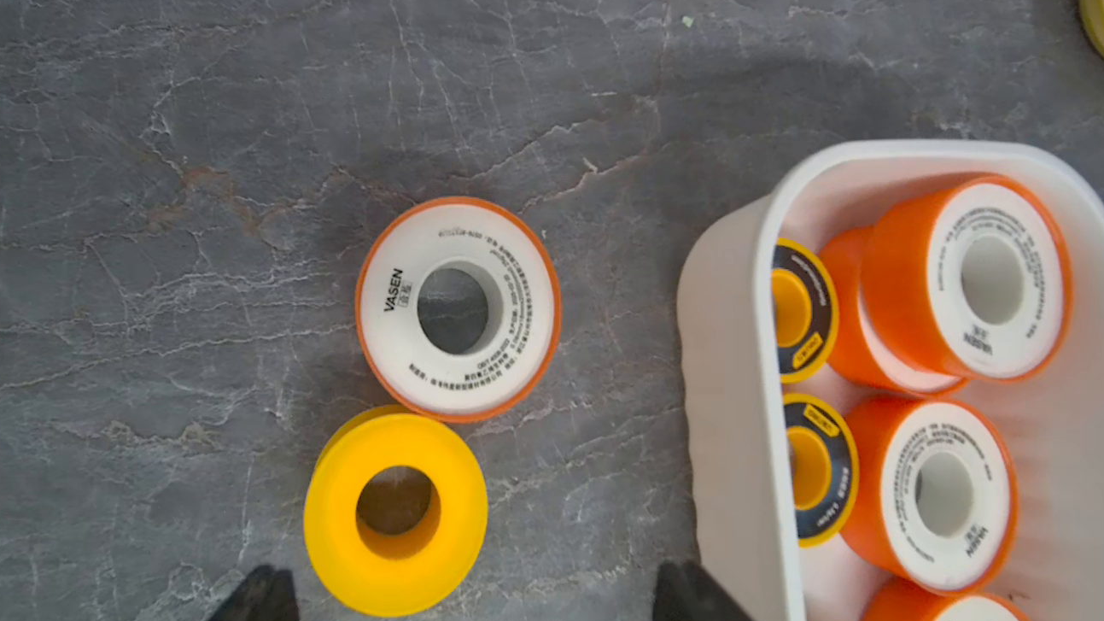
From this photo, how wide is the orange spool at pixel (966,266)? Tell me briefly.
Around 7.9 cm across.

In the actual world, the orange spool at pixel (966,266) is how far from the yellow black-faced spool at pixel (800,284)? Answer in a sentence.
It's about 6.0 cm.

